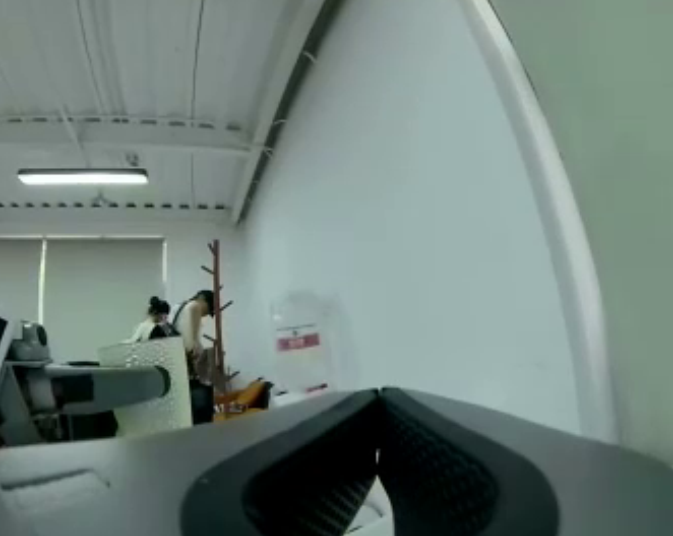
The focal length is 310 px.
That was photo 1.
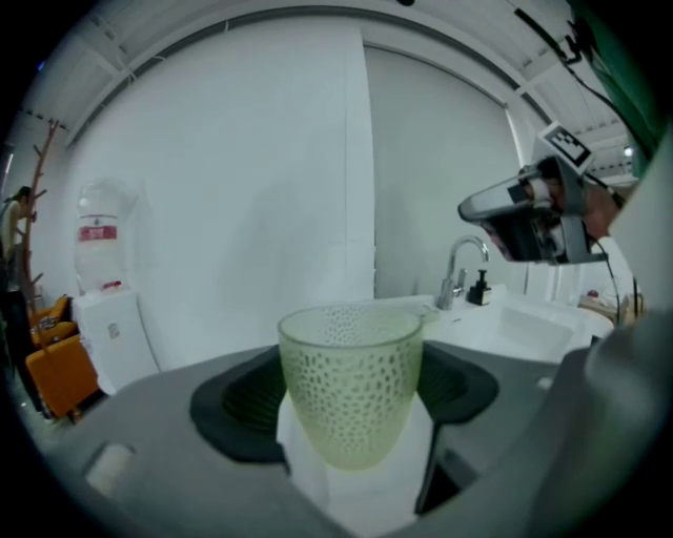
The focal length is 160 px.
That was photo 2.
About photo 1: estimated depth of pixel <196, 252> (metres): 4.19
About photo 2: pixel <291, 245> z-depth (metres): 0.48
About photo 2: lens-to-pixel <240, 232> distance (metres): 0.45
